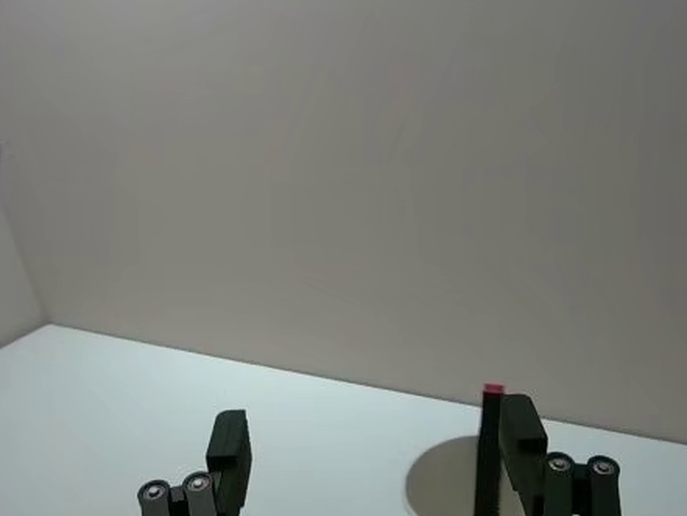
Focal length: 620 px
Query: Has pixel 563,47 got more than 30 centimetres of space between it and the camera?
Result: Yep
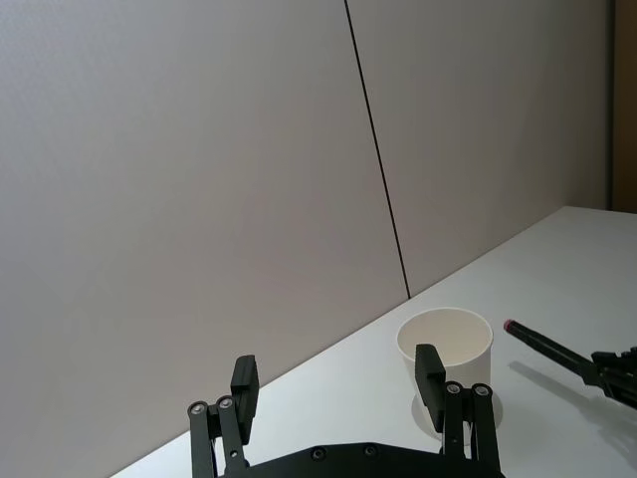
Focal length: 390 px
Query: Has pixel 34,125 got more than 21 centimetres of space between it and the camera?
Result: Yep
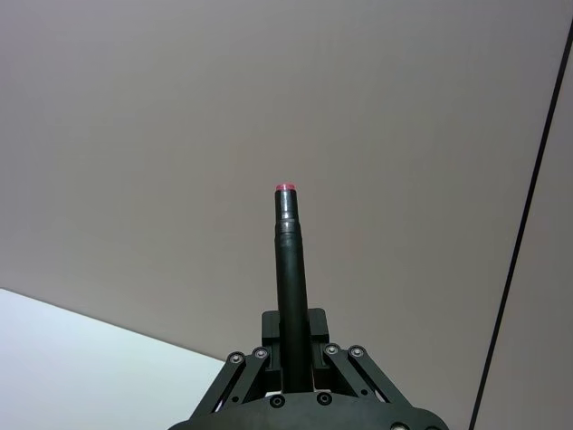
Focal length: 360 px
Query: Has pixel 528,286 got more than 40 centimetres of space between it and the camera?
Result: Nope
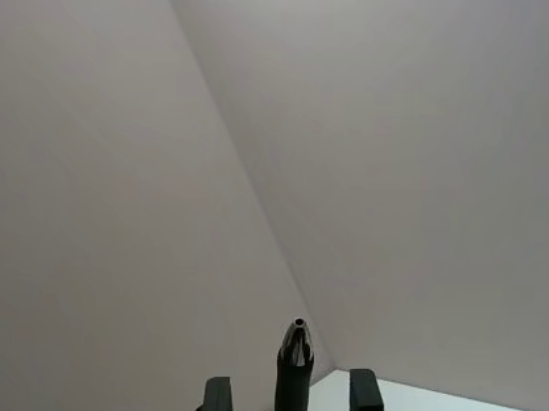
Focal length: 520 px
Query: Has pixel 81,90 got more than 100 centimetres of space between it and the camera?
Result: Nope
